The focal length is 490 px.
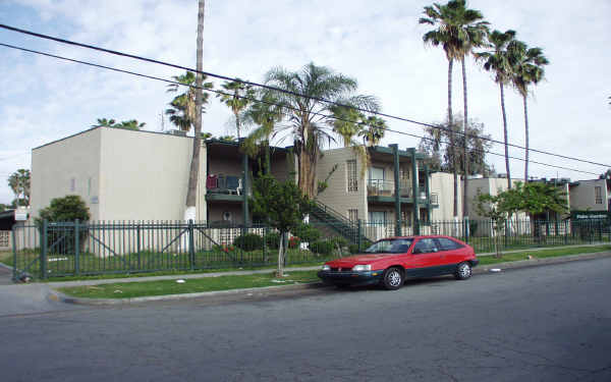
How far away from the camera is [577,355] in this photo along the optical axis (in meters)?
5.96

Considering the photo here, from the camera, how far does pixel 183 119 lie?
37.0 meters

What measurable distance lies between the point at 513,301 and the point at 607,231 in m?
27.2

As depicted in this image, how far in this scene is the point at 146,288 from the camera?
12.5 m

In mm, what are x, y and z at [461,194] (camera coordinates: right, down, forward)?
(13669, 267, 43125)

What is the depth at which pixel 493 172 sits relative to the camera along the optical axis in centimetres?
5691

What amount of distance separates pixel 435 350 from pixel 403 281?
686cm

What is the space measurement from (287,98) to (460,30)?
13.6 m

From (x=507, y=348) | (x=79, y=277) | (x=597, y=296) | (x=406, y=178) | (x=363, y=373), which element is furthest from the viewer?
(x=406, y=178)

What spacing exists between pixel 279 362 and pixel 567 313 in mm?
5624

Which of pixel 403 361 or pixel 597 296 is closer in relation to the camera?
pixel 403 361

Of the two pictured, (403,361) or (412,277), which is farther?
(412,277)

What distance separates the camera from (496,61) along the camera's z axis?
3497 cm

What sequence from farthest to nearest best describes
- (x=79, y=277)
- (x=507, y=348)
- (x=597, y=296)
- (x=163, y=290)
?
(x=79, y=277) → (x=163, y=290) → (x=597, y=296) → (x=507, y=348)

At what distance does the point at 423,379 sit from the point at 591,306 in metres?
5.88

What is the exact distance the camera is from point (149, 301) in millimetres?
11281

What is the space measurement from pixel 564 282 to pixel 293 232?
8.32 m

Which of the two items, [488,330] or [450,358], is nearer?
[450,358]

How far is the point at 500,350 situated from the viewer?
619cm

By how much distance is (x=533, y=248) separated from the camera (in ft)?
86.7

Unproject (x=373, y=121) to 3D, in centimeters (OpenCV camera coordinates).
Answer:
(490, -501, 3566)

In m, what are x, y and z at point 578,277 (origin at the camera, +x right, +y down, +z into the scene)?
(7.87, 2.49, 14.20)

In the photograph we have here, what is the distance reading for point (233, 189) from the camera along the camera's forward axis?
86.6 feet
